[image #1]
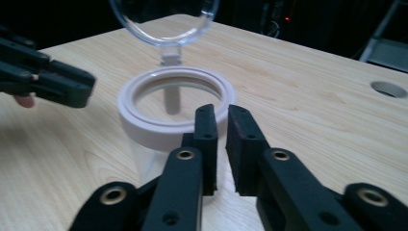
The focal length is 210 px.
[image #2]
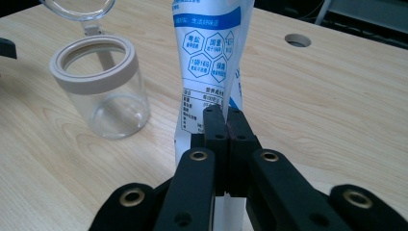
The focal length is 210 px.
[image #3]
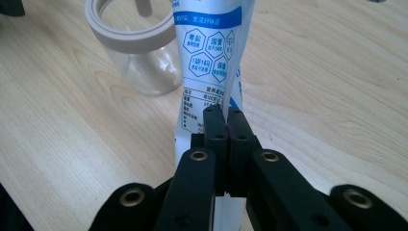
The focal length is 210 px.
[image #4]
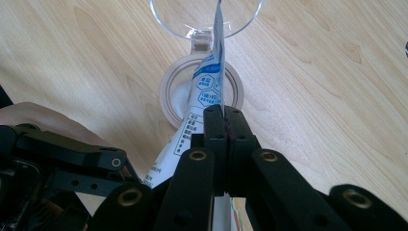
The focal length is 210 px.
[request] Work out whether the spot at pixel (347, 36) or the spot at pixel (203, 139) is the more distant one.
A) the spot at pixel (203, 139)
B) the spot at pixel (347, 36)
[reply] B
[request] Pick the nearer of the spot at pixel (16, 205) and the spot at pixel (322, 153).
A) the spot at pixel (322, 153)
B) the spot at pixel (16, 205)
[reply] B
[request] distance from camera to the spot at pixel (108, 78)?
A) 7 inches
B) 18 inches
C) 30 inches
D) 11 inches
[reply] D
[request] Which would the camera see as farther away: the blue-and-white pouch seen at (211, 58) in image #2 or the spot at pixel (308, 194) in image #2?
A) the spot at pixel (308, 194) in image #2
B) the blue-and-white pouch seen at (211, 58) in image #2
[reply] B
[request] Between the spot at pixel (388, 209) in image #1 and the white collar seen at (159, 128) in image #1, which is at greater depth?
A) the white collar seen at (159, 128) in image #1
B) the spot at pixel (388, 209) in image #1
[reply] A
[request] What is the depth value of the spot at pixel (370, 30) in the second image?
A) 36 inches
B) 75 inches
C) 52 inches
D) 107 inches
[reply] C
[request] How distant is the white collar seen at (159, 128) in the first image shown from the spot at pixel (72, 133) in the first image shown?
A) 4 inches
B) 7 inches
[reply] B
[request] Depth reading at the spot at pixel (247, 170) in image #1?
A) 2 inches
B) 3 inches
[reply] B
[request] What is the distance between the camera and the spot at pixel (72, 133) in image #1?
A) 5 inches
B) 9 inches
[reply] B
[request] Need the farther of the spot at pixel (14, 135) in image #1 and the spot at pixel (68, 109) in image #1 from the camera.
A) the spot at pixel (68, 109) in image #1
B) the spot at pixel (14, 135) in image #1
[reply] A
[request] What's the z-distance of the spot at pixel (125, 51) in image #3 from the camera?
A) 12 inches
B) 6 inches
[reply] B
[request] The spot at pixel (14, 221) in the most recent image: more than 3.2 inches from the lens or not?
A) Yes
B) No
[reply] A
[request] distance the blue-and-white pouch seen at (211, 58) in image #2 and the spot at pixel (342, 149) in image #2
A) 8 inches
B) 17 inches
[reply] A
